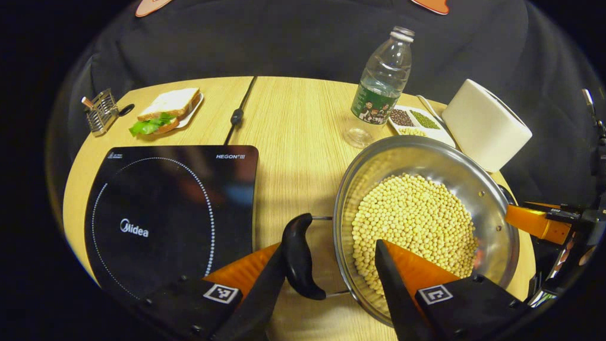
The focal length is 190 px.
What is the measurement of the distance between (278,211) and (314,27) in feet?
1.555

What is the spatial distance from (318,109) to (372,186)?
9.16 inches

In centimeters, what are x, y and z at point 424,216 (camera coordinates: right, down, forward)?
(15.3, 7.0, 20.2)

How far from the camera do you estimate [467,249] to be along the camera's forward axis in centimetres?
16.5

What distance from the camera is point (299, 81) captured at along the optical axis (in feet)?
1.469

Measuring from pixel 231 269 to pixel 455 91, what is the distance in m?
0.781

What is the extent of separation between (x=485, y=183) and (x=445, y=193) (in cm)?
7.0

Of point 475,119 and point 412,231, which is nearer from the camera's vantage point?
point 412,231

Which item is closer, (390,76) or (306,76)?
(390,76)

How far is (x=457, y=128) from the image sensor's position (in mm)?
330

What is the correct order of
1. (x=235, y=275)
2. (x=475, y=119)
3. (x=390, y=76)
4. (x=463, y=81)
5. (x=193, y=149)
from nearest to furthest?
(x=235, y=275)
(x=390, y=76)
(x=193, y=149)
(x=475, y=119)
(x=463, y=81)

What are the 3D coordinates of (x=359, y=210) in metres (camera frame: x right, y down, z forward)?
(0.062, 0.051, 0.204)

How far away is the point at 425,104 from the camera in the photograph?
43.5 cm

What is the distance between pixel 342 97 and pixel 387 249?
0.396 metres

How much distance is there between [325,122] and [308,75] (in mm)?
244

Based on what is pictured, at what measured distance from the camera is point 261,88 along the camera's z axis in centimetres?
41.0

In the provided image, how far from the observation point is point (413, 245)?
17.9 cm

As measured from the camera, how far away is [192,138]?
0.290 meters

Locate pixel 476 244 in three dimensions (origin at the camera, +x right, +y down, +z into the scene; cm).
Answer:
(24.2, 12.8, 16.6)

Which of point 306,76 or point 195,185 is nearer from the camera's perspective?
point 195,185

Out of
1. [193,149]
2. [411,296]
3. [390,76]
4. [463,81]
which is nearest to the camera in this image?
[411,296]

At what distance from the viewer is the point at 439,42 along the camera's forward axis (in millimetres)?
317

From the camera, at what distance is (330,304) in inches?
5.86
